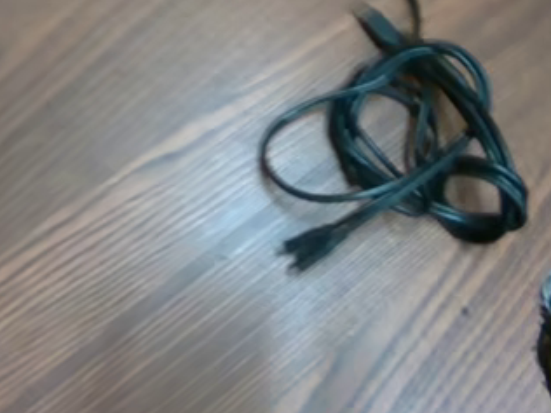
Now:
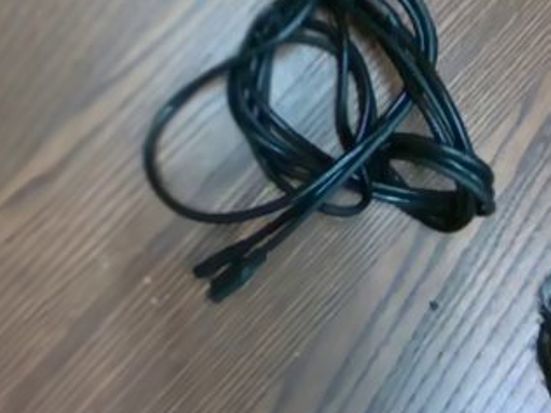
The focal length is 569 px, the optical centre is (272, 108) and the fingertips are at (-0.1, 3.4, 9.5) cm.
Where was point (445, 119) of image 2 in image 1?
[496, 150]
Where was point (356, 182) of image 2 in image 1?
[417, 196]
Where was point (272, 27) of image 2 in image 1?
[367, 75]
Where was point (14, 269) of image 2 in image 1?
[133, 222]
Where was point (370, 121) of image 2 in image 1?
[434, 152]
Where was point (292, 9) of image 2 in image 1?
[384, 65]
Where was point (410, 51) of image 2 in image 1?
[473, 103]
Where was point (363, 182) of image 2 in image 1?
[424, 196]
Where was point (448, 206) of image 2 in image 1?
[487, 224]
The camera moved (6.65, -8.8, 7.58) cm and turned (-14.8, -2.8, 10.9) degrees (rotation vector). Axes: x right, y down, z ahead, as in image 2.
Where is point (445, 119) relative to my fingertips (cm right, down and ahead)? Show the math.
Match in image 1: (496, 150)
Lens distortion: small
Corrected for the turn = (496, 150) rotated by (14.8, 2.8, -10.9) degrees = (524, -46)
Disparity in y = -46 - 119 = -165 px
Pixels from centre = -46 - 108 = -154 px
Depth = (focal length * move down - pixels from centre * move ahead) / disparity = (569 * (-8.8) - (-154) * 7.58) / (-165) = (-5007.2 - (-1167.32)) / (-165) = -3839.88 / (-165) = 23.3 cm
Right of the camera = (x - centre x) * depth / focal length = (445 - 272) * 23.3 / 569 = 7.1 cm
Down from the camera = (y - centre y) * depth / focal length = (119 - 108) * 23.3 / 569 = 0.5 cm
Offset = (right, down, depth) - fingertips = (7.1, 0.5, 23.3) - (-0.1, 3.4, 9.5) = (7.2, -2.9, 13.8) cm
Between the fingers? no
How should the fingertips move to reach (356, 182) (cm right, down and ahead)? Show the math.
Match in image 1: (417, 196)
Lens distortion: small
Corrected for the turn = (417, 196) rotated by (14.8, 2.8, -10.9) degrees = (447, 17)
Disparity in y = 17 - 182 = -165 px
Pixels from centre = 17 - 108 = -91 px
Depth = (focal length * move down - pixels from centre * move ahead) / disparity = (569 * (-8.8) - (-91) * 7.58) / (-165) = (-5007.2 - (-689.78)) / (-165) = -4317.42 / (-165) = 26.2 cm
Right of the camera = (x - centre x) * depth / focal length = (356 - 272) * 26.2 / 569 = 3.9 cm
Down from the camera = (y - centre y) * depth / focal length = (182 - 108) * 26.2 / 569 = 3.4 cm
Offset = (right, down, depth) - fingertips = (3.9, 3.4, 26.2) - (-0.1, 3.4, 9.5) = (4.0, 0.0, 16.7) cm
Between the fingers? no
